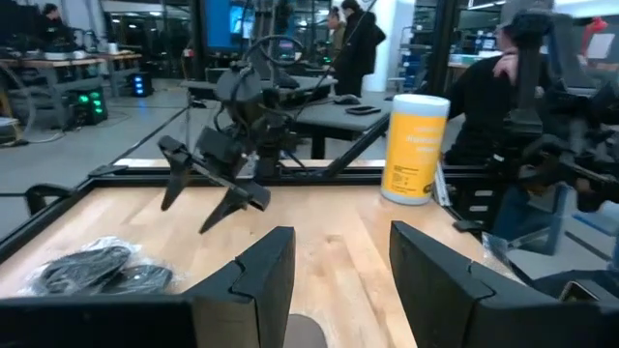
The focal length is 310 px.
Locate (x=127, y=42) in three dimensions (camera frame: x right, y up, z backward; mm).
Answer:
(-2980, 2180, -5002)

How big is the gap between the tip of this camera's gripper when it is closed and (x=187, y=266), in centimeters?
39.1

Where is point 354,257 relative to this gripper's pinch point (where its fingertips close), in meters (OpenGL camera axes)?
(0.054, -0.103, -0.365)

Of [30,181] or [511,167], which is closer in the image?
[511,167]

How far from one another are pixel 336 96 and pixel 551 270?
1086 mm

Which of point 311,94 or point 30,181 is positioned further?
point 30,181

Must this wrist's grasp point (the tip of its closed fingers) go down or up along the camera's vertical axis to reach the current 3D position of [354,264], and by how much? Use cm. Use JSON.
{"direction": "down", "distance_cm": 10.9}

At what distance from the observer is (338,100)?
53.01 inches

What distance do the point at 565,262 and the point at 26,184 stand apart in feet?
11.271

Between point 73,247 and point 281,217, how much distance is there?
1.062 feet

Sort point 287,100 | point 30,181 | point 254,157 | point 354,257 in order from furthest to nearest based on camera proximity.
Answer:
1. point 30,181
2. point 287,100
3. point 254,157
4. point 354,257

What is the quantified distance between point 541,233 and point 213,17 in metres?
1.474

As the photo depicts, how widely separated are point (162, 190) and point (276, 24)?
400 mm

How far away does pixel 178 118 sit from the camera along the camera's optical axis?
449.5 cm

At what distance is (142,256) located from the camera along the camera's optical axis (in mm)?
449

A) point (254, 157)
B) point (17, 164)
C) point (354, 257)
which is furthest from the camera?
point (17, 164)

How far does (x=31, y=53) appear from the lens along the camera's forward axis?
3731 mm

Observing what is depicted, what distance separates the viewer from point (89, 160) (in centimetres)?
293.7

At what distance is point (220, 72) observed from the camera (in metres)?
1.194

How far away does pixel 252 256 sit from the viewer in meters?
0.077

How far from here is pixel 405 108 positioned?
1.923 feet

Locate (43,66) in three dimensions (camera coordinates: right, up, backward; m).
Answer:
(-3.188, 1.316, -3.675)

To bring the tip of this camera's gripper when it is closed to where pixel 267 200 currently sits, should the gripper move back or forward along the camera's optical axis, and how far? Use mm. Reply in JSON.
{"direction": "forward", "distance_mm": 354}

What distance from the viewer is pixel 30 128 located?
3.607 m

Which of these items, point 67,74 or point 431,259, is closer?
point 431,259

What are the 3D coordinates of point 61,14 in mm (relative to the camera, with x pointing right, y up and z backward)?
(-3479, 2253, -4306)

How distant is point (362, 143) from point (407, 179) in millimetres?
134
